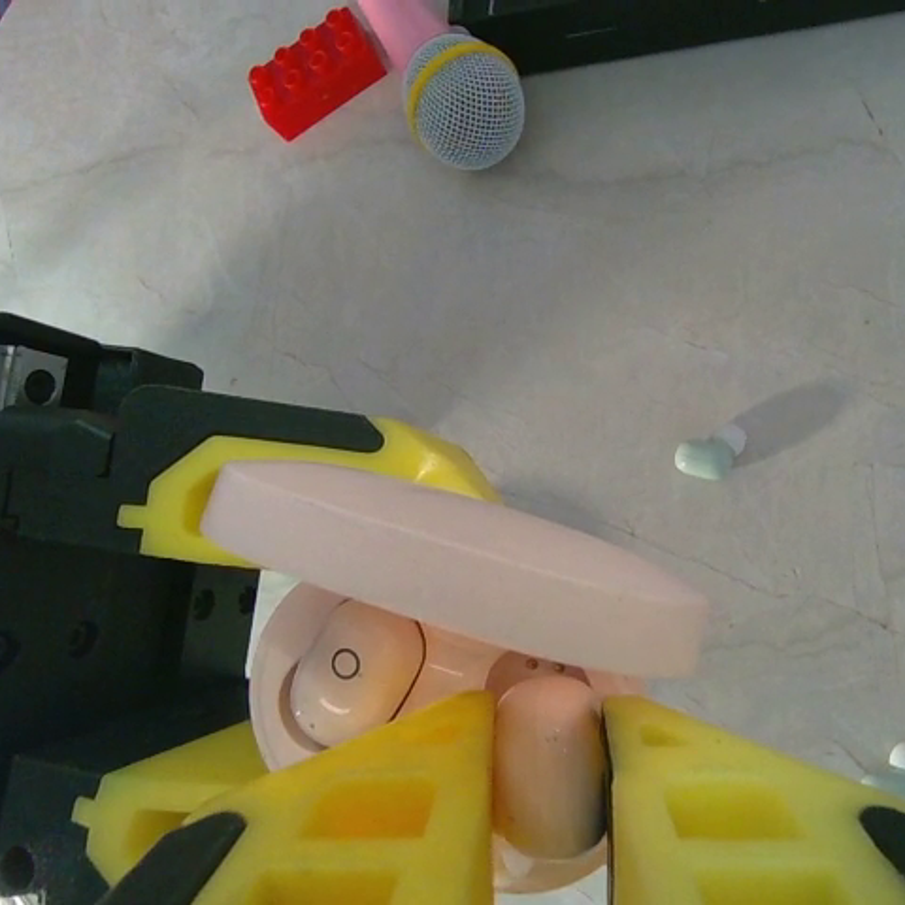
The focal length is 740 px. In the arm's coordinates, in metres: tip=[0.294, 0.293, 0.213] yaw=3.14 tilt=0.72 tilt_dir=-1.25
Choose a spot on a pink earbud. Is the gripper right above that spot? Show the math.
Pink earbud: at (351, 683)
Spot straight below the gripper: (549, 734)
Gap right in the image ≈ -0.027 m
Gap up in the image ≈ 0.006 m
Image right, in the arm's axes = (cos(yaw), sin(yaw)) = (cos(3.14), sin(3.14)) = (-1.000, 0.002)
Image up, in the arm's axes = (-sin(yaw), cos(yaw)) = (-0.002, -1.000)
Move = gap right × image right + gap up × image up = -0.027 × (-1.000, 0.002) + 0.006 × (-0.002, -1.000) = (0.027, -0.006) m
New position = tip + move = (0.294, 0.293) + (0.027, -0.006) = (0.321, 0.287) m
Distance to move = √(0.027² + (-0.006)²) = 0.028 m
Lined up (within 0.02 m)? 0.028 ≥ 0.02, so no
